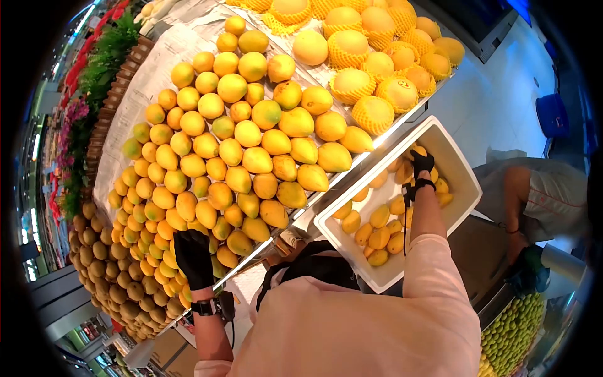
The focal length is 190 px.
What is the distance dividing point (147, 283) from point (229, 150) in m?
0.702

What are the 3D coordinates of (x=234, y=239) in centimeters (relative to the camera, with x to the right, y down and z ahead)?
(-20.3, 11.4, 49.3)

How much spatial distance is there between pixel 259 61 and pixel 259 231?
401 millimetres

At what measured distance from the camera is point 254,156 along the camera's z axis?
1.356ft

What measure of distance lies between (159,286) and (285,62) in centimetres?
93.0

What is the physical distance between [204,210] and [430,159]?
74.0cm

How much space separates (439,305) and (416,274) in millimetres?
80

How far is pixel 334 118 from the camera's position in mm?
387

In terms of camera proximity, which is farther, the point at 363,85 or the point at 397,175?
the point at 397,175

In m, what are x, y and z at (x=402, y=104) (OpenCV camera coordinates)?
(0.219, -0.219, 0.384)

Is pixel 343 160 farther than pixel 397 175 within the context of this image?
No

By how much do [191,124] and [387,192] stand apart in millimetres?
756

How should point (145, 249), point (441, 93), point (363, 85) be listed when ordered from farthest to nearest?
point (441, 93) → point (145, 249) → point (363, 85)

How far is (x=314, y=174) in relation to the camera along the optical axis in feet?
1.418

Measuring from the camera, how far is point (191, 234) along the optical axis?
13.86 inches

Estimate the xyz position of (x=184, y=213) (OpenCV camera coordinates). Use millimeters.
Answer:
(-339, 45, 446)

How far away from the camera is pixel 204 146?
1.324ft

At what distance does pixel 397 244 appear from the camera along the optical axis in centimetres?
67.5

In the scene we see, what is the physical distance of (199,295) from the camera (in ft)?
1.107

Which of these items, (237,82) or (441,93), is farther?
(441,93)

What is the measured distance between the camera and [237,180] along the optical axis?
436mm

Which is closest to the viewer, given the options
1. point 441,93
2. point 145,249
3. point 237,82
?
point 237,82

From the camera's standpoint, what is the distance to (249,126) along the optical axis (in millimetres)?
407
